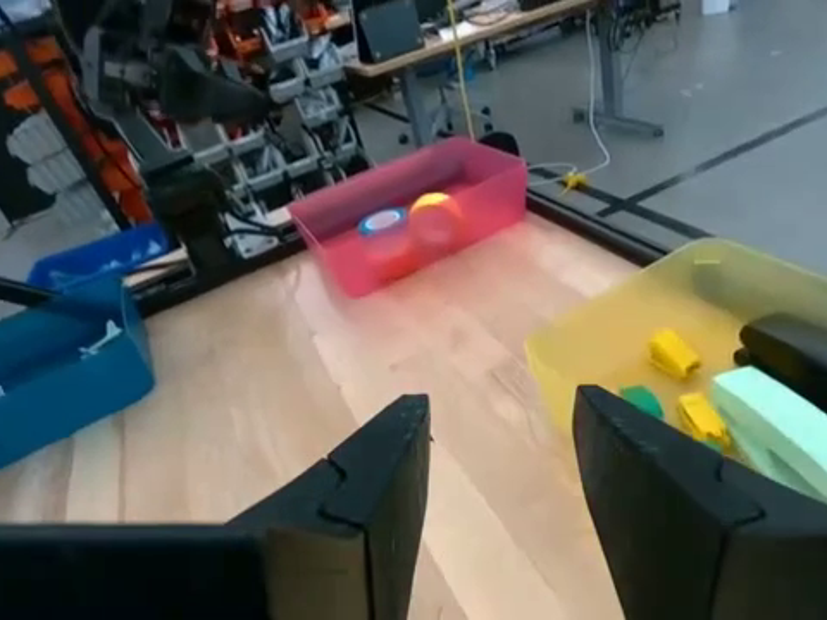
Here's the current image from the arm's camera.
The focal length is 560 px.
Tell the distance of the fingers tips to the stapler at <798, 446>. Measure in cm. No need to be exact. 26
